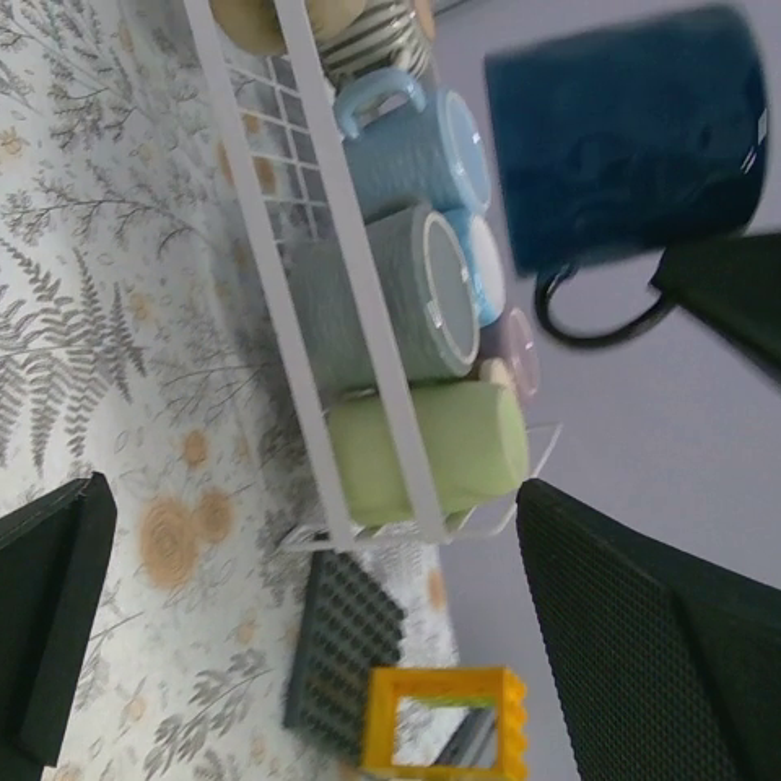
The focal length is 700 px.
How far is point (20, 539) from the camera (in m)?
0.105
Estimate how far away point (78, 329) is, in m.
0.324
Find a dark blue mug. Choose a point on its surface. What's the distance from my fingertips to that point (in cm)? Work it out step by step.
Where the fingertips would meet: at (308, 486), depth ≈ 14.9 cm
Dark blue mug: at (623, 101), depth ≈ 23.2 cm
Forward = object depth − fingertip depth = 23.2 − 14.9 = 8.3 cm
Right of the fingertips ≈ 10.4 cm
Down from the fingertips ≈ -11.8 cm
Straight-line distance = √(forward² + right² + down²) = √(8.3² + 10.4² + (-11.8)²) = 17.8 cm
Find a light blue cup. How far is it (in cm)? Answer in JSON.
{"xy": [418, 161], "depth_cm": 48.6}
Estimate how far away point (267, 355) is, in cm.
46.9
